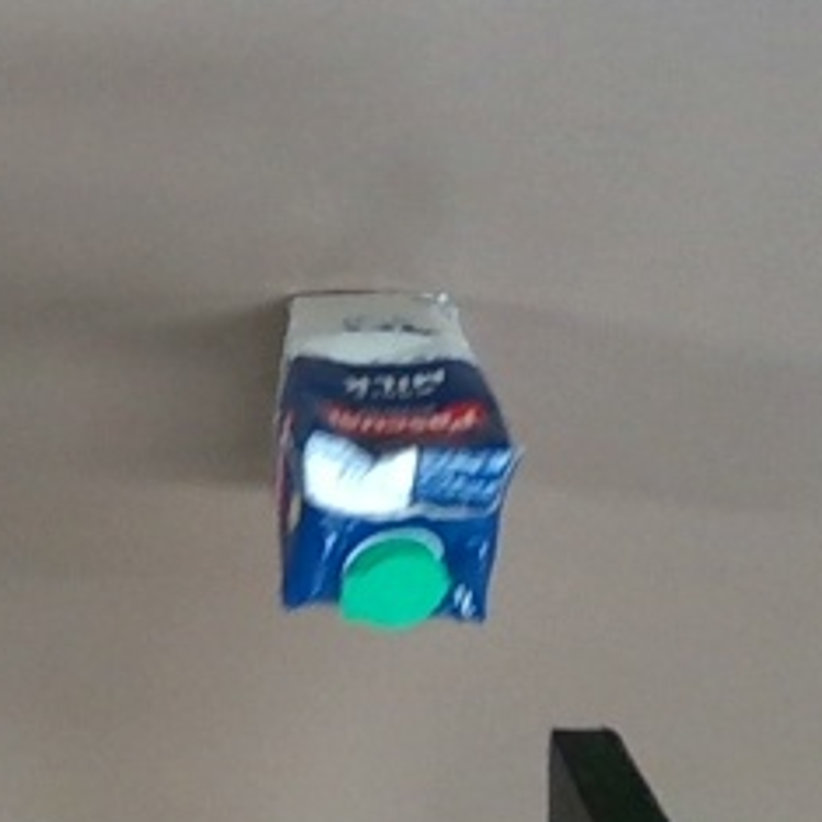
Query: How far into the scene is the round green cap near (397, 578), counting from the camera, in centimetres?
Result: Its depth is about 43.5 cm.
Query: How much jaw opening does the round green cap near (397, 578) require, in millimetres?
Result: My estimate is 34 mm.
